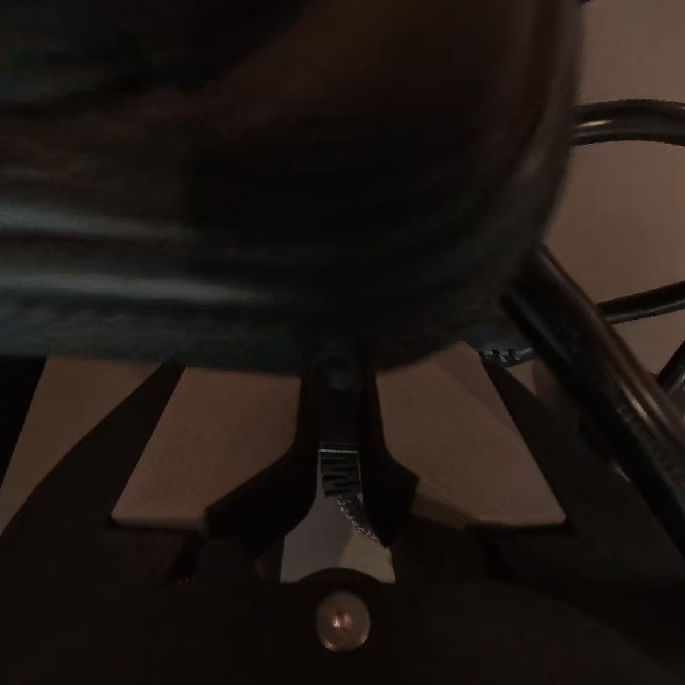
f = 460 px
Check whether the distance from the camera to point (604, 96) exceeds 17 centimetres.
yes

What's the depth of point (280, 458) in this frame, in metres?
0.074 metres

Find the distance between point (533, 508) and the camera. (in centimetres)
6.8 centimetres

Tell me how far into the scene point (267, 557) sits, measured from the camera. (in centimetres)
20.2 centimetres

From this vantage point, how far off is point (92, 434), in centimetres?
7.7 centimetres

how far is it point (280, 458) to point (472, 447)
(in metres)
0.031 metres

